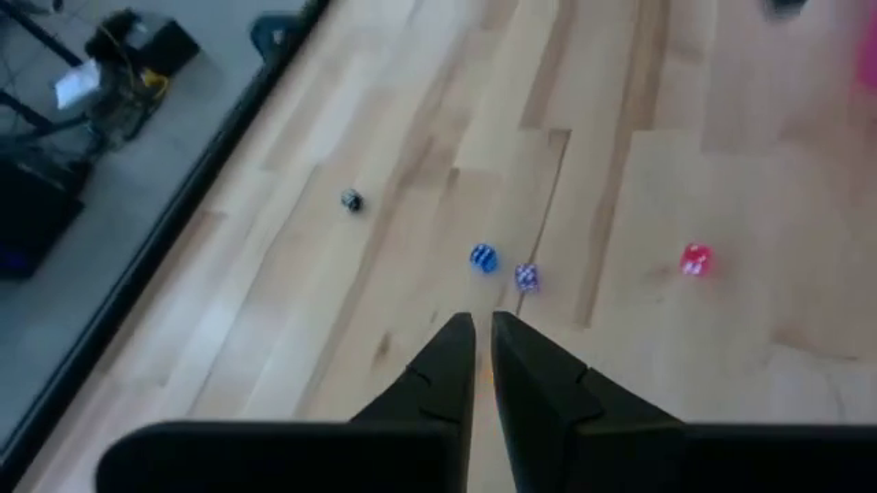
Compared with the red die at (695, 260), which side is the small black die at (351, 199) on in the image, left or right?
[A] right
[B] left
[B] left
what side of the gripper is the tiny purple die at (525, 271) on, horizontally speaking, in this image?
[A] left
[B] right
[B] right
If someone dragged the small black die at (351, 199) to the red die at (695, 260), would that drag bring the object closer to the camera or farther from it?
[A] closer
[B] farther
[A] closer
